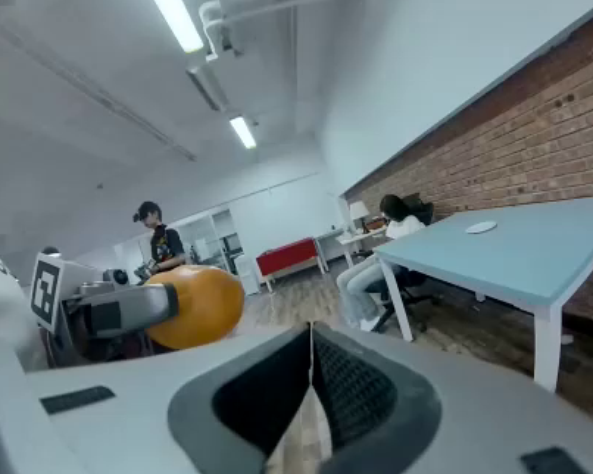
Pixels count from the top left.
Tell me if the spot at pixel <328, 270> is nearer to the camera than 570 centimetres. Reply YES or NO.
YES
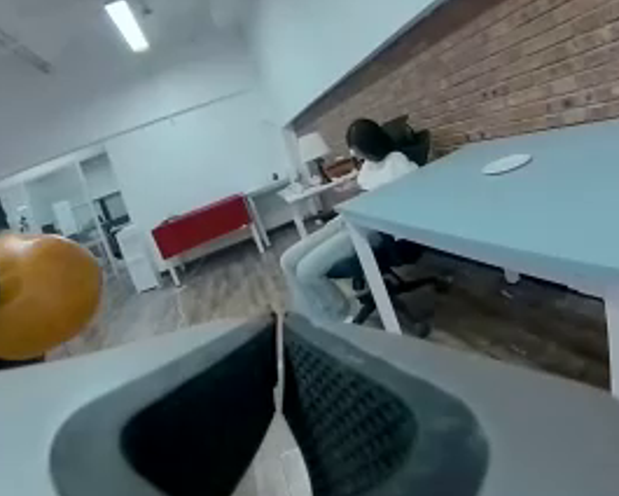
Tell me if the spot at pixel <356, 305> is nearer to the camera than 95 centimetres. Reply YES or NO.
NO
